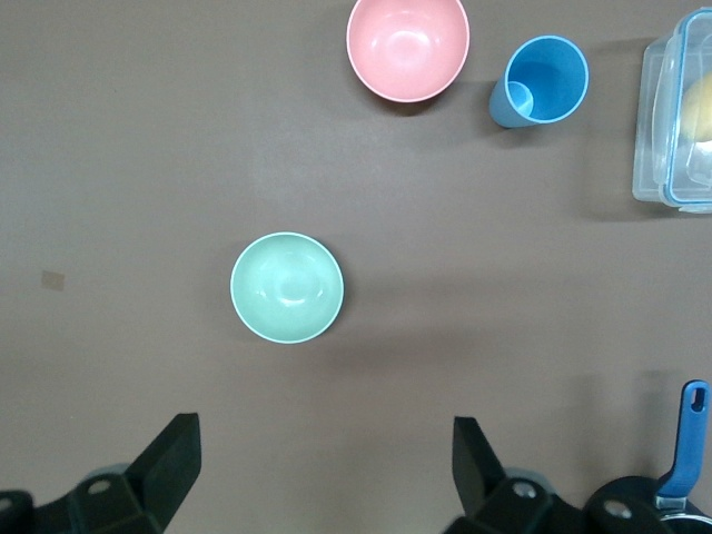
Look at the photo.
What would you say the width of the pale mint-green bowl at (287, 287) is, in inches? Just about 5.4 inches.
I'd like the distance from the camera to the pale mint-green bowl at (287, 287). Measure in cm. About 55.3 centimetres from the camera.
